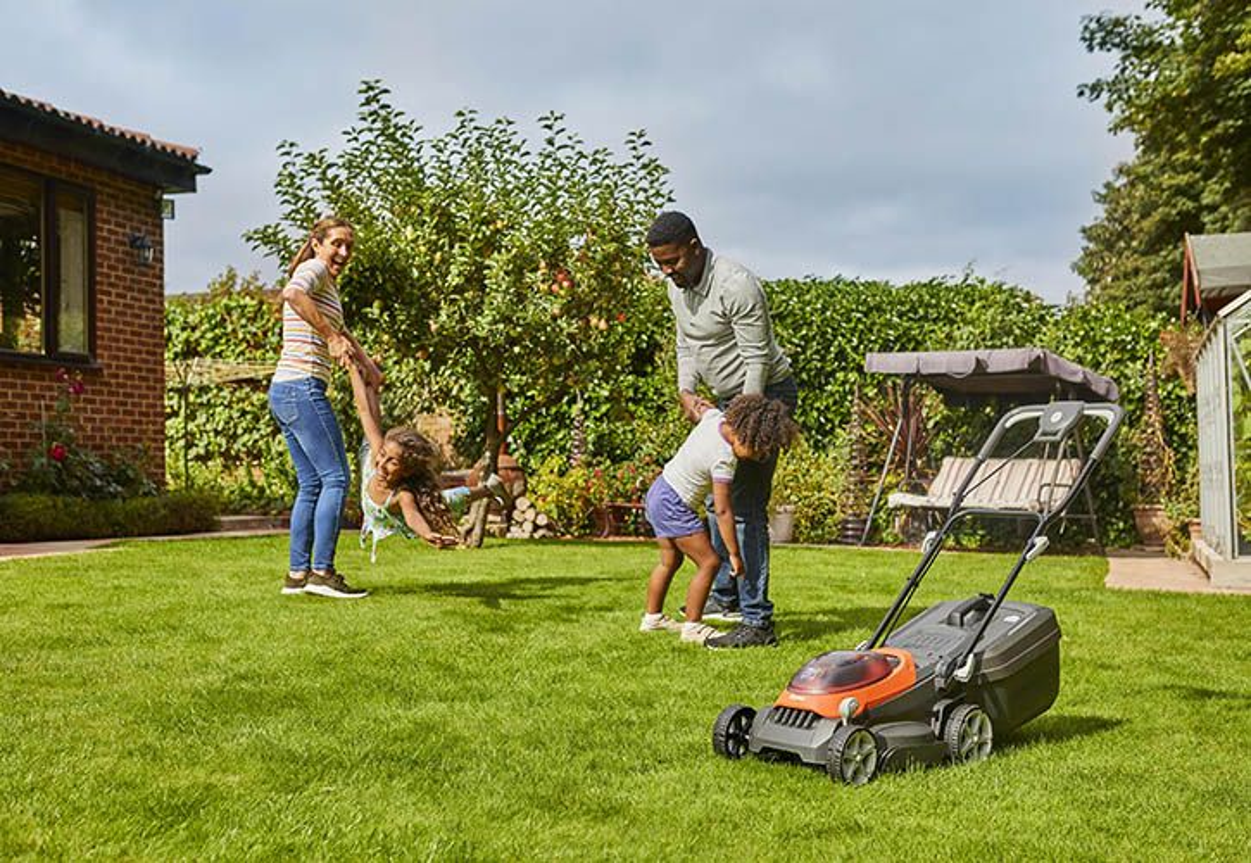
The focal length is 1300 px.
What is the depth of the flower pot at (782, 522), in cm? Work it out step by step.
Edge pixels: (783, 505), (782, 544)
Physical span ≈ 37.7 cm
Span in the image = sqrt((783 - 782)^2 + (544 - 505)^2) = 39 px
Distance = focal length * physical span / span in the image = 1300 * 37.7 / 39 = 1256.7 cm
